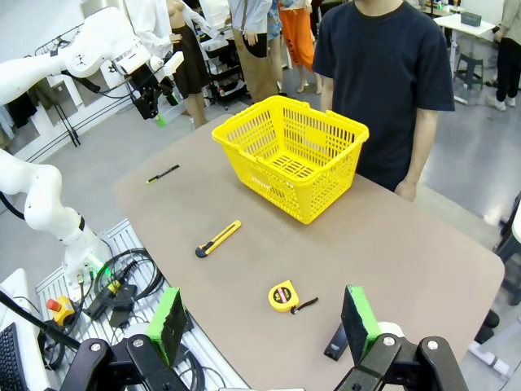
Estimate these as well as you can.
Comparing the real sizes of the basket at x=294, y=152 and the small round yellow tape measure, the larger is the basket.
The vertical direction in the picture that takes the basket at x=294, y=152 to the small round yellow tape measure is down.
Pushing the small round yellow tape measure to the basket at x=294, y=152 moves it, in depth from the camera, farther
